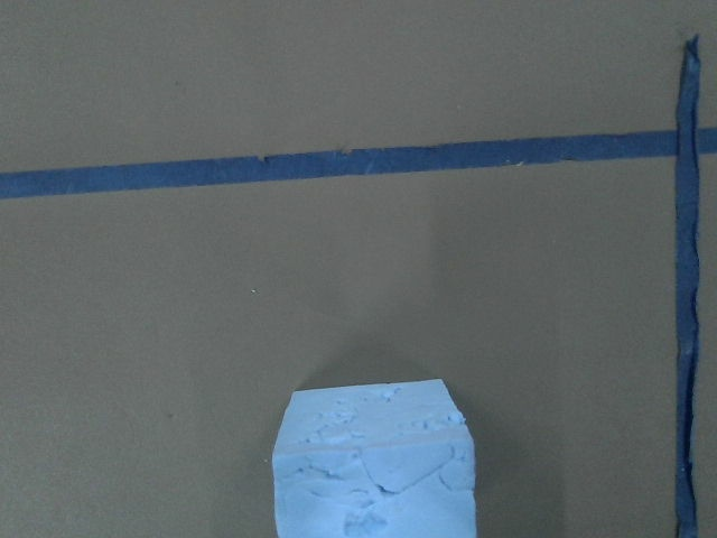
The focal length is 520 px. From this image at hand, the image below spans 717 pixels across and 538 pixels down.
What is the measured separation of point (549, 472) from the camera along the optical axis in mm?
222

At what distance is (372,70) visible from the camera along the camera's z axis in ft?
0.665

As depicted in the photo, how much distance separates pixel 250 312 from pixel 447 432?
94 mm

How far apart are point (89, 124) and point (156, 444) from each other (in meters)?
0.133

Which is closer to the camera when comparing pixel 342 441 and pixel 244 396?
pixel 342 441

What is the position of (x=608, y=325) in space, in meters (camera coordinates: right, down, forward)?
(0.103, 0.022, 0.215)

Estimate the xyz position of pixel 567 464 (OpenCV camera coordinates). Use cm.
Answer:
(8.9, 8.2, 22.2)

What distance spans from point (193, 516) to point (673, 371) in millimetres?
213

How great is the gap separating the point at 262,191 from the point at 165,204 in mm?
39

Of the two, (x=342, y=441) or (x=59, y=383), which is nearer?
(x=342, y=441)

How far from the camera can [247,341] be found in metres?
0.215

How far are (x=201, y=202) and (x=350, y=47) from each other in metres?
0.084

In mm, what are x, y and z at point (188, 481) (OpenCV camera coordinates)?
(-72, 89, 222)

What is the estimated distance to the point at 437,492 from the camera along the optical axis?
6.16 inches

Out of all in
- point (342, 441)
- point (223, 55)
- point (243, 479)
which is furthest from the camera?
point (243, 479)

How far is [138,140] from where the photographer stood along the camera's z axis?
0.672 feet

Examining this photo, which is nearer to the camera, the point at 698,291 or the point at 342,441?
the point at 342,441

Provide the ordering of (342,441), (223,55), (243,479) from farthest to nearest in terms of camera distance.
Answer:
(243,479), (223,55), (342,441)

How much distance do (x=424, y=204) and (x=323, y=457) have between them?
0.105 metres

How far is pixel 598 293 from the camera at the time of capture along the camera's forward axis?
214mm

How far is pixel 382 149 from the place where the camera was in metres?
0.206

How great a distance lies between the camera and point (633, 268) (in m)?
0.213

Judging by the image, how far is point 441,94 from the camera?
0.204m
